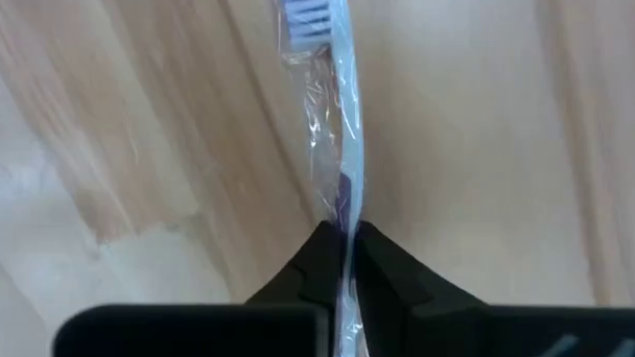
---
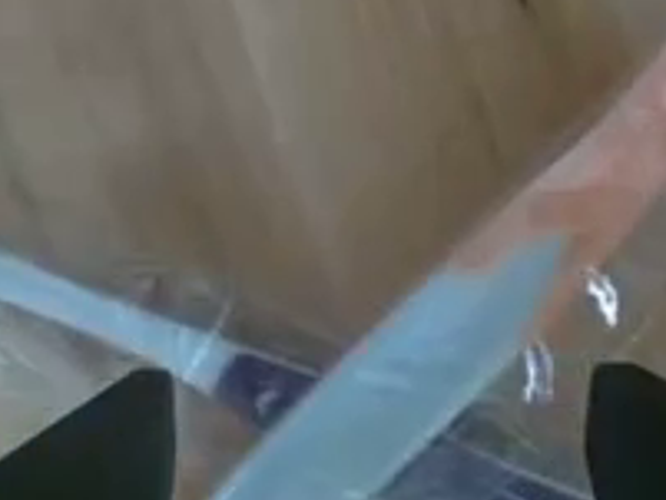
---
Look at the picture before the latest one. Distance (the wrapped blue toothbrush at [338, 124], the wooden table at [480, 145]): 42 millimetres.
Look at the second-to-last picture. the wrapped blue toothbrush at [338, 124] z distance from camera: 101 millimetres.
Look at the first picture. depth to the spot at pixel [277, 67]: 98 millimetres.
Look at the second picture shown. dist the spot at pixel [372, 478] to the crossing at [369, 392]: 10 millimetres.
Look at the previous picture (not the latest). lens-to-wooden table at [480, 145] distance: 99 millimetres.
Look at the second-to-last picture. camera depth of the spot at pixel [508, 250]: 107 millimetres.
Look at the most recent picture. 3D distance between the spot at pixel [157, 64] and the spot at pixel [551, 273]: 54 millimetres.
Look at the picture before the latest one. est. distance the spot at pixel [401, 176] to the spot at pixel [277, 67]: 49 millimetres.
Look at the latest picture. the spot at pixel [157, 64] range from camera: 132 millimetres.
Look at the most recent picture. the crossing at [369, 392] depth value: 124 millimetres.
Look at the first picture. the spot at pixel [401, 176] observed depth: 104 millimetres.
